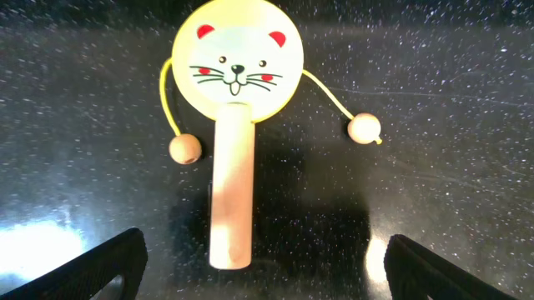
### Between the bead at (x=185, y=149) and the image centre, which has the smaller pixel x-coordinate, the object or the centre?
The object.

### If the bead at (x=185, y=149) is the target, which direction of camera turn would correct the aim, right or left?
Left.

